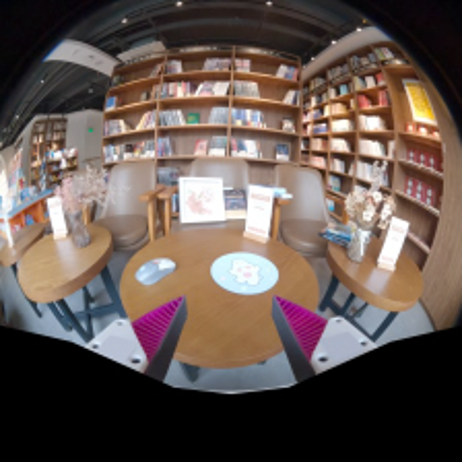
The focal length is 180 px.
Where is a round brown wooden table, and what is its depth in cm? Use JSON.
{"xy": [196, 244], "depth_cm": 66.5}
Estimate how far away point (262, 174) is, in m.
2.328
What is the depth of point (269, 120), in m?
2.010
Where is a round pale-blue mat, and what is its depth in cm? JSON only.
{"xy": [244, 277], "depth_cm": 50.2}
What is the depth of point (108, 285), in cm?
71.7
